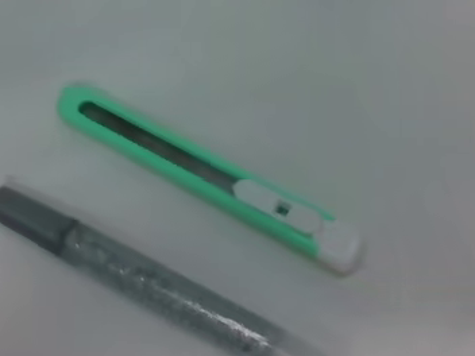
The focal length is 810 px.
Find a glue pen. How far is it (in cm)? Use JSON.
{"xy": [155, 287], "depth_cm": 27.4}
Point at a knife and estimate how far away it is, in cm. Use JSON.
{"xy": [203, 175], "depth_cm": 29.6}
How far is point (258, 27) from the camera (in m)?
0.336
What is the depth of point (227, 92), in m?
0.322
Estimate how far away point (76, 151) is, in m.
0.313
